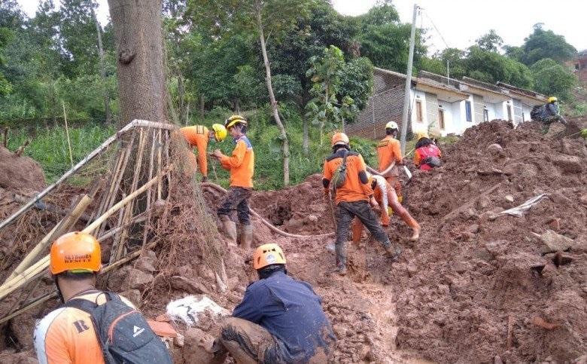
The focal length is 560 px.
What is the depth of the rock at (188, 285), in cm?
571.5
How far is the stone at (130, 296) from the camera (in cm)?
539.1
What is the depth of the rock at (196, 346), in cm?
451.2
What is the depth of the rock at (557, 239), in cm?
596.1
